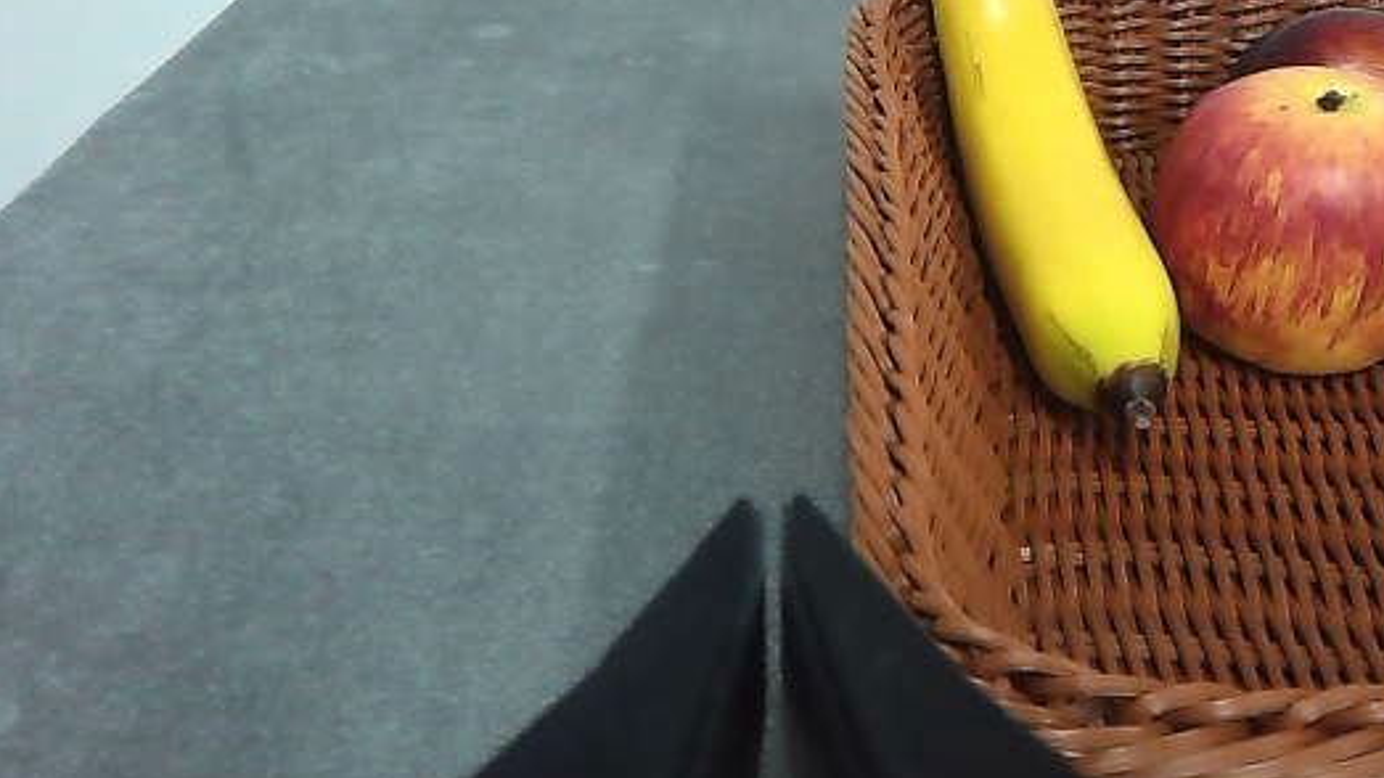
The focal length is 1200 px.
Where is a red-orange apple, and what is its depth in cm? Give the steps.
Location: (1305, 210)
Edge pixels: (1307, 67), (1307, 371)
Apparent size = 371 - 67 = 304 px
True size ~ 7.5 cm
Depth = focal length * true size / apparent size = 1200 * 7.5 / 304 = 29.6 cm
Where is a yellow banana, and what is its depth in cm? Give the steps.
Location: (1046, 168)
Edge pixels: (958, 147), (1086, 96)
Apparent size = sqrt((1086 - 958)**2 + (147 - 96)**2) = 138 px
True size ~ 3.8 cm
Depth = focal length * true size / apparent size = 1200 * 3.8 / 138 = 33.0 cm
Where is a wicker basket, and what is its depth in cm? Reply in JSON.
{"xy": [964, 615], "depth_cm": 18.5}
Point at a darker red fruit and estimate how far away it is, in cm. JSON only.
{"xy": [1366, 43], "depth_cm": 32.9}
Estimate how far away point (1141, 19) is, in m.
0.396
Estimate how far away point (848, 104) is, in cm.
33.4
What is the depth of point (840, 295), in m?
0.352
